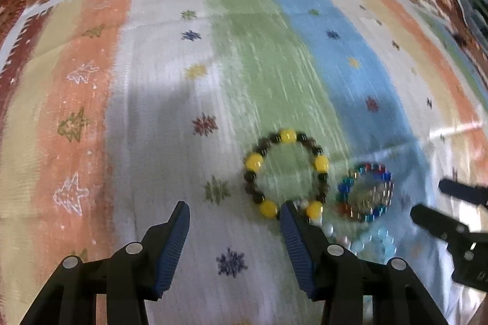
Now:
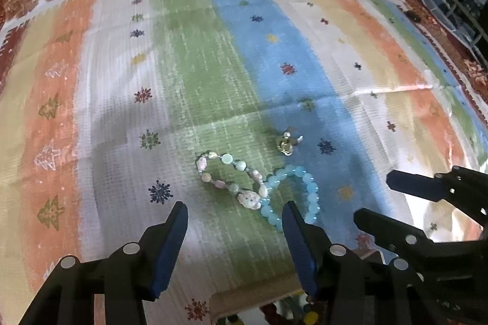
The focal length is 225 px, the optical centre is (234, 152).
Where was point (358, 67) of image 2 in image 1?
[429, 103]
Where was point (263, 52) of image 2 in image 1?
[345, 79]
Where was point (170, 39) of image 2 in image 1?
[236, 49]
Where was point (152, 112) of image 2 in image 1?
[220, 151]
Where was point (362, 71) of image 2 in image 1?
[433, 108]
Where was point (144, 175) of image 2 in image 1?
[210, 237]
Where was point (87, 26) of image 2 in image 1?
[124, 20]
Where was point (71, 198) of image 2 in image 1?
hidden
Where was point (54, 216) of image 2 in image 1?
hidden
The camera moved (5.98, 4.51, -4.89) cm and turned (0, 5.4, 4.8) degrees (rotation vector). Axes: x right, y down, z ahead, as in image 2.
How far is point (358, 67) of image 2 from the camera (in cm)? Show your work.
Match in image 1: (429, 103)
Lens distortion: too large to triangulate
Depth: about 31.6 cm
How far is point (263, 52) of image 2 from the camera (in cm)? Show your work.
Match in image 1: (345, 79)
Lens distortion: too large to triangulate
Depth: about 28.9 cm
